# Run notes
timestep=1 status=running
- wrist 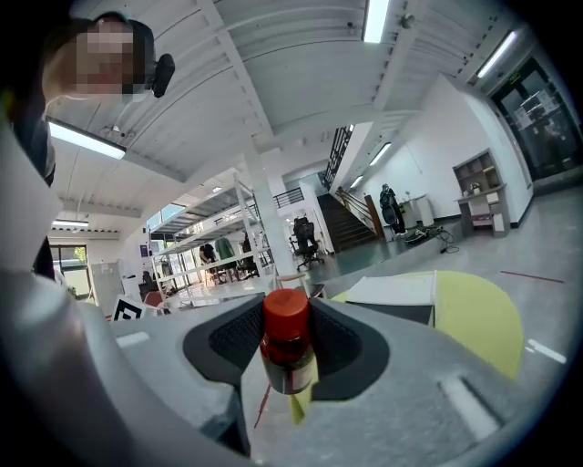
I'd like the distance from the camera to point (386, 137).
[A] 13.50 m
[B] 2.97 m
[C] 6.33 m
[B] 2.97 m
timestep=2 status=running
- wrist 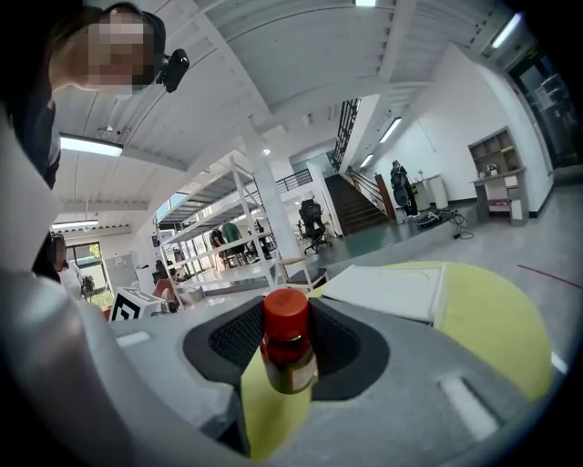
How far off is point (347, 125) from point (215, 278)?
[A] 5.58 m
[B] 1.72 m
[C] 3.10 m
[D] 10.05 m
[A] 5.58 m
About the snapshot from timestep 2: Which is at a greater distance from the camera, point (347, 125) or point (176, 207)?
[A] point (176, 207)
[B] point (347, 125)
[B] point (347, 125)
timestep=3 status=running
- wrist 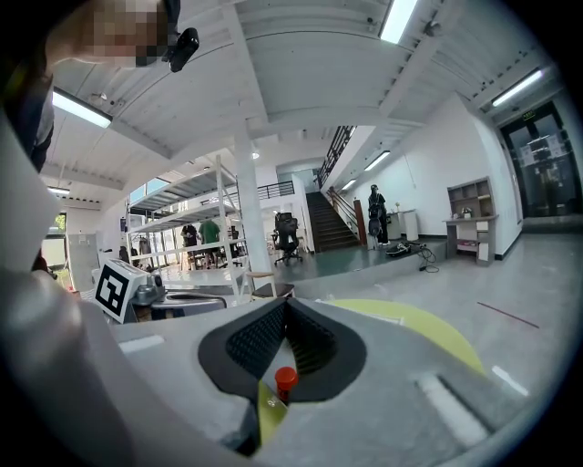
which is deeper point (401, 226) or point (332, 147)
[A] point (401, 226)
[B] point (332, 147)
[B] point (332, 147)
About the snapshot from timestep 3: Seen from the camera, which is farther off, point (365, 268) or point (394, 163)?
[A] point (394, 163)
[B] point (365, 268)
[A] point (394, 163)
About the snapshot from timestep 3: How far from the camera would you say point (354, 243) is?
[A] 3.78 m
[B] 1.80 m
[A] 3.78 m
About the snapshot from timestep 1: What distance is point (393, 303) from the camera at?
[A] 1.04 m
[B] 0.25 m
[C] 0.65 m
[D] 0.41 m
[B] 0.25 m
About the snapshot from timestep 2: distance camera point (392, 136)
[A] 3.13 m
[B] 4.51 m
[A] 3.13 m
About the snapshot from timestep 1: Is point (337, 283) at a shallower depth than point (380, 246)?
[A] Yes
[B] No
[A] Yes
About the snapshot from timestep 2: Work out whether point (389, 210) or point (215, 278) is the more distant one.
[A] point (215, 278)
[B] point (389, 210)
[B] point (389, 210)
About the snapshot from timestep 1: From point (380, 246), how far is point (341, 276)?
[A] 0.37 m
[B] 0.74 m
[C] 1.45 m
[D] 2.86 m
[C] 1.45 m
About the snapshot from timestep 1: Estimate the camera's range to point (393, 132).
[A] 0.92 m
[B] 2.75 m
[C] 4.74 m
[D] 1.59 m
[B] 2.75 m
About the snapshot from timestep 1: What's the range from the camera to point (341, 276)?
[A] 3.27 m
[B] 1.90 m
[B] 1.90 m
